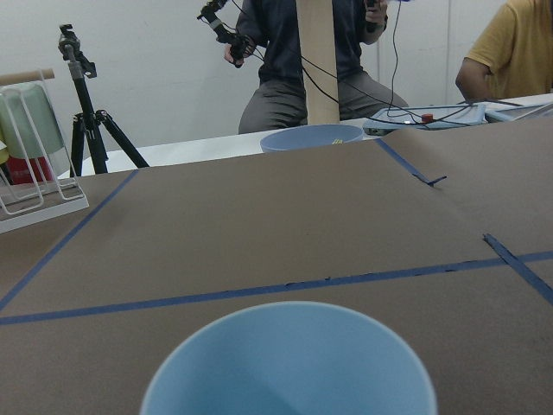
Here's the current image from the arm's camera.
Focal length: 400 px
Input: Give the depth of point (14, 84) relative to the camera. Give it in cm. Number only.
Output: 49.6
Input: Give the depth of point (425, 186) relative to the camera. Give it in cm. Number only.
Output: 44.9
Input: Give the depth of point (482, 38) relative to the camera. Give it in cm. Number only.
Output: 148.5
